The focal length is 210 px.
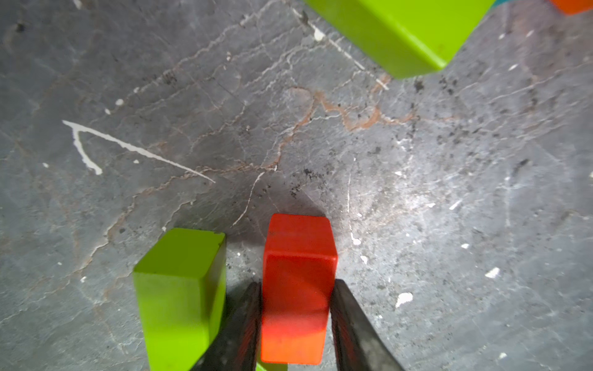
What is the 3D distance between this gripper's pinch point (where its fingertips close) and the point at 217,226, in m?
0.052

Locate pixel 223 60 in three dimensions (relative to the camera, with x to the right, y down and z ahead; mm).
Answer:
(-29, -45, 85)

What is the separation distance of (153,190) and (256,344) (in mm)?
82

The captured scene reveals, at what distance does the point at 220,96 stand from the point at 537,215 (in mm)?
166

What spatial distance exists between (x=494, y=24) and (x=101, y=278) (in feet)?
0.734

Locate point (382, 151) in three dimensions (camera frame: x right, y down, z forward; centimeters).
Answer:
(4.0, -1.2, 9.7)

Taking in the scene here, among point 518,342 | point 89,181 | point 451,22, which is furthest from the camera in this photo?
point 518,342

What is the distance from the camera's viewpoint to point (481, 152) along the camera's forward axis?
97mm

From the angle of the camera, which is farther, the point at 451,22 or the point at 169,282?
the point at 169,282

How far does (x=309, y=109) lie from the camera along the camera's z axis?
0.091 m

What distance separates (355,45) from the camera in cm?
8.1

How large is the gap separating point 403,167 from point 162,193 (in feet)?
0.387

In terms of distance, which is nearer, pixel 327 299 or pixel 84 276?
pixel 327 299

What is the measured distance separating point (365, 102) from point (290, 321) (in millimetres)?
94

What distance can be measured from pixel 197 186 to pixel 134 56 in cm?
5.6

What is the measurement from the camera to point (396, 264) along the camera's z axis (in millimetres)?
117

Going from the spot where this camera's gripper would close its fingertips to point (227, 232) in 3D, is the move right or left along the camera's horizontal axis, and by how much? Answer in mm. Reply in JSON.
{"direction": "left", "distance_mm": 36}

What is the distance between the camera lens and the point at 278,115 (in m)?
0.091

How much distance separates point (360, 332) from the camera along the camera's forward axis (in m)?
0.068

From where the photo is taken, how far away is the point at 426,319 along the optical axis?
13.0cm

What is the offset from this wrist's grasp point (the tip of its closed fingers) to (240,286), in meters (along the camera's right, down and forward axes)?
(-0.032, 0.008, 0.026)

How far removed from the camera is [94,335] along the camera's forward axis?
0.135 metres

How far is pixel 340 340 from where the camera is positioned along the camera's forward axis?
0.084 meters

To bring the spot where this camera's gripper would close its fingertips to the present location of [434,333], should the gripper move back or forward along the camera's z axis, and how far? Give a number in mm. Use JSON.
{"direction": "forward", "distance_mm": 39}

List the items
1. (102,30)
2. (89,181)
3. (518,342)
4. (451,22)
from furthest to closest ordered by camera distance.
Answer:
(518,342), (89,181), (102,30), (451,22)

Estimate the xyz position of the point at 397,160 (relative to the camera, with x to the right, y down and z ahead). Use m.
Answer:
(0.048, -0.008, 0.098)

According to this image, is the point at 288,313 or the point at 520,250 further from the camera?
the point at 520,250
